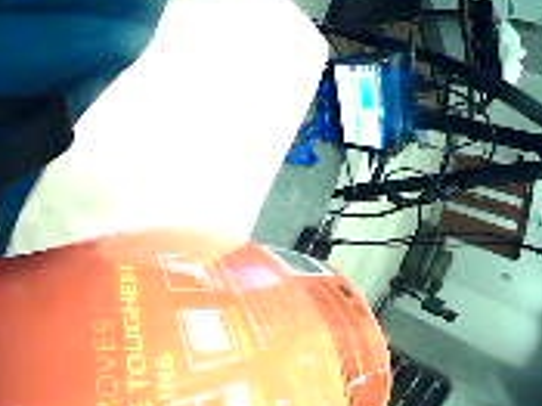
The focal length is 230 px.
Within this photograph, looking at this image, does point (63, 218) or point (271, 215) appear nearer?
point (63, 218)

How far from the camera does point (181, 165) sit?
20.2 centimetres

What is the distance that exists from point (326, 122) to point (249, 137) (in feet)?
0.44

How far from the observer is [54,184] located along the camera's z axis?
5.29 inches

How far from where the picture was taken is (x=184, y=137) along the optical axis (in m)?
0.20

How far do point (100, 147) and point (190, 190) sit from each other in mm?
89

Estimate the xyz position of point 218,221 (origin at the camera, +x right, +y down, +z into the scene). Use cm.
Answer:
(-5.5, 1.9, 24.1)

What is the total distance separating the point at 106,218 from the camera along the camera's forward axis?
0.17 m

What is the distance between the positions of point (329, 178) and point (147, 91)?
11.20 inches

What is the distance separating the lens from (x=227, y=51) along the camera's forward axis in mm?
201

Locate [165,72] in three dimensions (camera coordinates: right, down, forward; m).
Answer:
(-0.088, -0.112, 0.172)

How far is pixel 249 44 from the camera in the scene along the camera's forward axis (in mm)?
213

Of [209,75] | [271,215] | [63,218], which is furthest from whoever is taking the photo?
[271,215]

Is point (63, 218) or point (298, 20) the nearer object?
point (63, 218)

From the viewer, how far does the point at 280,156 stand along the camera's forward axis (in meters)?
0.27

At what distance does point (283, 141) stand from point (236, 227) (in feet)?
0.37

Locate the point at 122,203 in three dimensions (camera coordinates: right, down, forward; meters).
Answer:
(-0.125, -0.001, 0.174)

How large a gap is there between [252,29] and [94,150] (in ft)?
0.63

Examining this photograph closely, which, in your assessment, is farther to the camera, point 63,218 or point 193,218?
point 193,218

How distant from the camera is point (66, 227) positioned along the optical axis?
146 mm

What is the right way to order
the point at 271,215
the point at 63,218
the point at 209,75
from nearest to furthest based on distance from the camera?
the point at 63,218, the point at 209,75, the point at 271,215

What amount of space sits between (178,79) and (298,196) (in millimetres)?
217

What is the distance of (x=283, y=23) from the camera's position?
0.23 m
